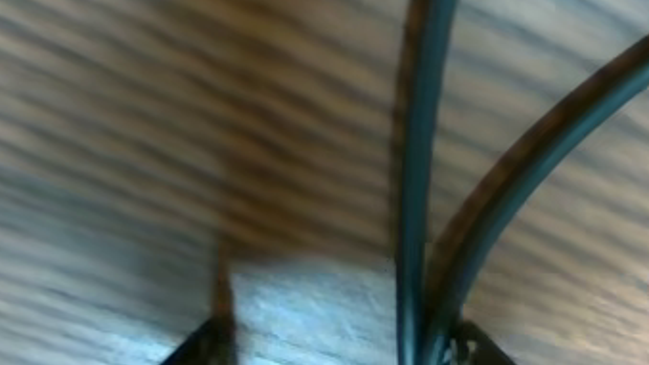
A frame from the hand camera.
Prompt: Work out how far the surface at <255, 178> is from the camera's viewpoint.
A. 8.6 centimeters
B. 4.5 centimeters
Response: A

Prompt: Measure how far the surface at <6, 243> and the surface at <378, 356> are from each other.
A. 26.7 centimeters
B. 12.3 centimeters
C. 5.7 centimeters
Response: C

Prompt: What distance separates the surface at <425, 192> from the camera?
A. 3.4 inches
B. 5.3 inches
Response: A

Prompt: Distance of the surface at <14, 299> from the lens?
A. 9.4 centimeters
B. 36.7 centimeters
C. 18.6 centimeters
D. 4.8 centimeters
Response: A

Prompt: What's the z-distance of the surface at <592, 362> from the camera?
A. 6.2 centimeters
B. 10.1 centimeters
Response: B

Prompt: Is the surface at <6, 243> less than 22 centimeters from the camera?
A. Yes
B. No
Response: A

